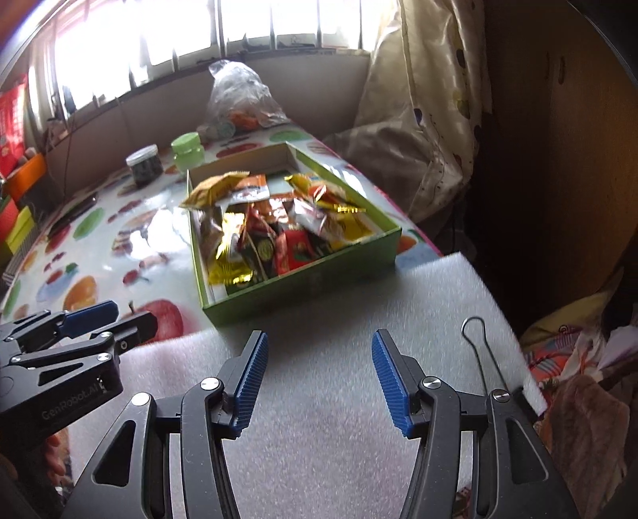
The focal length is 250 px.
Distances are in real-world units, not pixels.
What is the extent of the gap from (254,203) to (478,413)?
21.1 cm

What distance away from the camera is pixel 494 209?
2.168 ft

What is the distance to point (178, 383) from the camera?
0.129 meters

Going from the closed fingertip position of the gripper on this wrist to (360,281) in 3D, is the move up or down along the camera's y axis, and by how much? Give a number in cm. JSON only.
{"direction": "up", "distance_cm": 2.9}

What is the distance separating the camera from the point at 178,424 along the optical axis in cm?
6.0

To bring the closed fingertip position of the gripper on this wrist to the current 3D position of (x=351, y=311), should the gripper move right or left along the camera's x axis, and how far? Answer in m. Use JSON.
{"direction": "right", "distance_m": 0.021}

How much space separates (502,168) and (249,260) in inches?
31.28

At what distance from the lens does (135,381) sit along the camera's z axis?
12.4cm

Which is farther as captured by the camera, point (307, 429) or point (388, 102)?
point (388, 102)

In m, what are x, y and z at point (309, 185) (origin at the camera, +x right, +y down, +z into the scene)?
(-0.007, -0.074, 0.200)

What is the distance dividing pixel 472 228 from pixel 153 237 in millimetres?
845

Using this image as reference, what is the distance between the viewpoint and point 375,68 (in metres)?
0.531

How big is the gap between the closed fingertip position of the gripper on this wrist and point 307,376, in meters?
0.026

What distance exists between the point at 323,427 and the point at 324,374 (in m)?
0.032

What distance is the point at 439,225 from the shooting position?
2.044 ft

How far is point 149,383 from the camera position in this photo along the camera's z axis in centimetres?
12.6

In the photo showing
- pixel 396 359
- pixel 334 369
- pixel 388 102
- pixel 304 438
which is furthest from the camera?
pixel 388 102

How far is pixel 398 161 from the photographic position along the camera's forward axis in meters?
0.562

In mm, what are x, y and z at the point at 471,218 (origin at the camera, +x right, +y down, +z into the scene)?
(500, -175, 677)

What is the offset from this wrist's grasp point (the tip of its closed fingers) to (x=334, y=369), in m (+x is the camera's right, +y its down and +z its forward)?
(0.009, 0.021, 0.007)

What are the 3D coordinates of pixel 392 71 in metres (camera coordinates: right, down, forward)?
(0.220, -0.589, 0.520)

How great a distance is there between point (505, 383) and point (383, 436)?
9.0cm

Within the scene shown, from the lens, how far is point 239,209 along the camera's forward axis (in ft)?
0.714

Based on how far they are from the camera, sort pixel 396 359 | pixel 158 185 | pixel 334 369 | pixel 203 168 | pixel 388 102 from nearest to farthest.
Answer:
pixel 396 359
pixel 334 369
pixel 203 168
pixel 158 185
pixel 388 102

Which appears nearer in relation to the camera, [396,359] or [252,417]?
[396,359]

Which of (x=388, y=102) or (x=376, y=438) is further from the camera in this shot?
(x=388, y=102)

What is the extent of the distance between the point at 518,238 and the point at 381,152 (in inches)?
20.67
